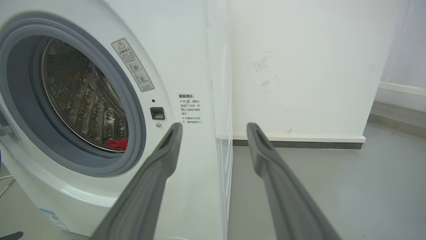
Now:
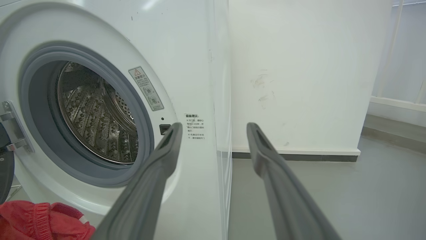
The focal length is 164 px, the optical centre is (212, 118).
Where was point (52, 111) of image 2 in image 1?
[38, 96]
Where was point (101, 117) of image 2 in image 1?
[95, 104]
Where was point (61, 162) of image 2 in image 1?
[49, 151]
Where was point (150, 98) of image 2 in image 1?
[138, 76]
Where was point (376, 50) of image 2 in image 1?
[389, 30]
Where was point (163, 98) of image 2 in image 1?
[153, 76]
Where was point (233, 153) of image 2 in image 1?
[234, 141]
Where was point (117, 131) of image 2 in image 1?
[113, 118]
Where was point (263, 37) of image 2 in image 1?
[267, 15]
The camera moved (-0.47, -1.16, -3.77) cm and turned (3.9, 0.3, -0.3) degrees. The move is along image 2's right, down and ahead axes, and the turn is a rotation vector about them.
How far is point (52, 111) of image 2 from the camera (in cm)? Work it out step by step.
Match in image 1: (38, 96)
Lens distortion: too large to triangulate
Depth: about 43.9 cm
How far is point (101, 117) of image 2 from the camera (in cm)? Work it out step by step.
Match in image 1: (95, 104)
Lens distortion: small
With the camera's turn undone = (95, 104) rotated by (-3.9, -0.3, 0.3) degrees = (94, 115)
Disparity in x = 94 - 101 = -7 px, too small to triangulate
Depth: about 67.5 cm
